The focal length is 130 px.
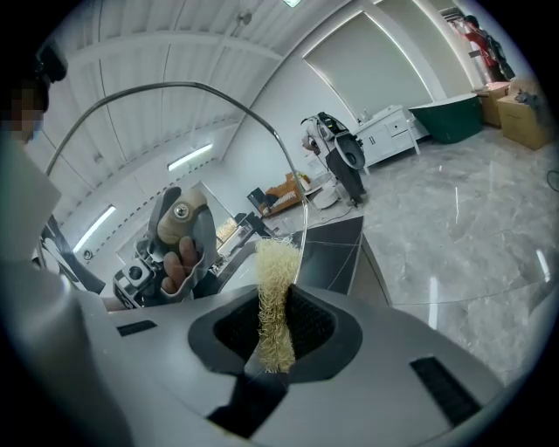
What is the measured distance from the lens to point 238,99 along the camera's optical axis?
2.323 m

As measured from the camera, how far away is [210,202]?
4242 mm

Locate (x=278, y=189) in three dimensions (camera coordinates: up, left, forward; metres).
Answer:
(0.898, 0.037, 3.764)

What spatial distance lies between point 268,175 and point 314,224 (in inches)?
97.73

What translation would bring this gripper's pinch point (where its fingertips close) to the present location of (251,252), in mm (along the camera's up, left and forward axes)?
(-140, 159, 670)

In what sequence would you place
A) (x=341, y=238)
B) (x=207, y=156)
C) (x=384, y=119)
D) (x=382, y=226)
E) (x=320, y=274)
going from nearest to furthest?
1. (x=320, y=274)
2. (x=341, y=238)
3. (x=382, y=226)
4. (x=384, y=119)
5. (x=207, y=156)

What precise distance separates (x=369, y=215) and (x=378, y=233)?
1.120 feet

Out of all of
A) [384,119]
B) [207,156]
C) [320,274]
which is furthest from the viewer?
[207,156]

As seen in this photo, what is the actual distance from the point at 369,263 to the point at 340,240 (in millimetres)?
150

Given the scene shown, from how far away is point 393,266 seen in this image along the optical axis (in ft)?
2.488

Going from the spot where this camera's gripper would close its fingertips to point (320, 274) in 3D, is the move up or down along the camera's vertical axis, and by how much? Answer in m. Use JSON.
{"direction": "down", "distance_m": 0.070}

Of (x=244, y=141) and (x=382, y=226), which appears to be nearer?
(x=382, y=226)

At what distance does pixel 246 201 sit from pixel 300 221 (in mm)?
2993

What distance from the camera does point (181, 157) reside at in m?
2.188

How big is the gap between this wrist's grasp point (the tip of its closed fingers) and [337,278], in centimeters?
19.6

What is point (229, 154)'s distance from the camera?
4067mm

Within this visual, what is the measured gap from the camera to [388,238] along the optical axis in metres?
0.956

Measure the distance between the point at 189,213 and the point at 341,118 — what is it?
9.960ft

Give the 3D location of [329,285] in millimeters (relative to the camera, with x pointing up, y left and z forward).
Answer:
(-130, -102, 243)

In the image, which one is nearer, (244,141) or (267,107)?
(267,107)

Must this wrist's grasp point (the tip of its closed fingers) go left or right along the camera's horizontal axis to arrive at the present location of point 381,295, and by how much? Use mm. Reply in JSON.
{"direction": "right", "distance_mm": 407}

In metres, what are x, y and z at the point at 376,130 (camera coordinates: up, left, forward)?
(1.366, -1.458, 1.499)

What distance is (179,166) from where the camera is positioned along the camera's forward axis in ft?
9.603

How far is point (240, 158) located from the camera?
12.951 ft

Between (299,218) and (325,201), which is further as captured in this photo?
(299,218)

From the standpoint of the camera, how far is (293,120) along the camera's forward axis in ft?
8.188

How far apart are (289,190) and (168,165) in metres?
2.885
